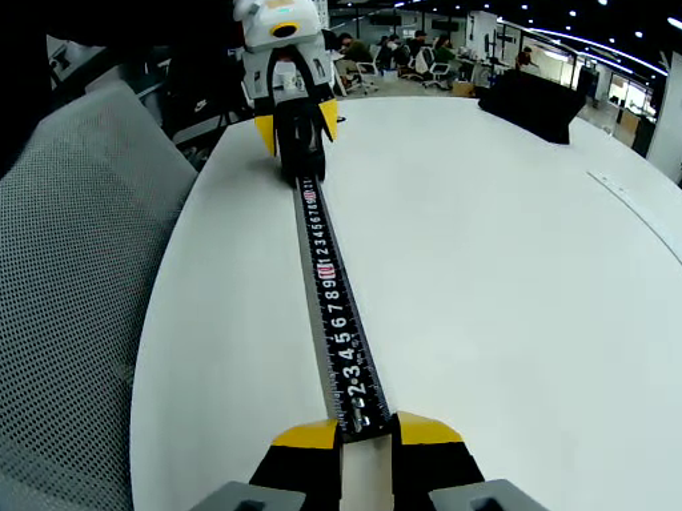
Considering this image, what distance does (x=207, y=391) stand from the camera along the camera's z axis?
5.35 inches

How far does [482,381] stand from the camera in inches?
4.96

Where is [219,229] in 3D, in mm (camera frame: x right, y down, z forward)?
(-117, -27, 254)

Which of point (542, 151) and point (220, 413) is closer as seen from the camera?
point (220, 413)

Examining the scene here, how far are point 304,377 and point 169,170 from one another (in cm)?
33.0

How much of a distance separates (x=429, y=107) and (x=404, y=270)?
0.516 meters

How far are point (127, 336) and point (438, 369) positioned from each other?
237mm

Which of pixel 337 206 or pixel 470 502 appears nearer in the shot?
pixel 470 502

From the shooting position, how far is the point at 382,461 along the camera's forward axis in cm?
10.3

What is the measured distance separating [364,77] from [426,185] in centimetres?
476.1

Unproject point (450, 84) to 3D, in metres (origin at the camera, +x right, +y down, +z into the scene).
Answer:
(1.774, -2.960, 3.892)

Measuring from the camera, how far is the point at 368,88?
401.0 centimetres

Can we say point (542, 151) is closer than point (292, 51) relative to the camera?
No

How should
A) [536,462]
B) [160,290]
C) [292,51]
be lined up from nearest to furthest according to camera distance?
1. [536,462]
2. [160,290]
3. [292,51]

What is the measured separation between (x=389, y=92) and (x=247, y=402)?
4564 mm

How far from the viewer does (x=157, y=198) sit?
0.285 meters

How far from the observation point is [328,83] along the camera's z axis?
10.92 inches

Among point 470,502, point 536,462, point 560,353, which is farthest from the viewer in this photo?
point 560,353

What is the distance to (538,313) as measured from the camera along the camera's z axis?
152 mm

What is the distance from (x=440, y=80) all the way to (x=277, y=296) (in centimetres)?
527.7

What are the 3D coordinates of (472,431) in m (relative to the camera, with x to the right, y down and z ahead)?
(0.064, 0.085, 0.107)

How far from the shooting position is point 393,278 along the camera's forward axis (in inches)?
7.32

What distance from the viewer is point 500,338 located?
0.143 metres
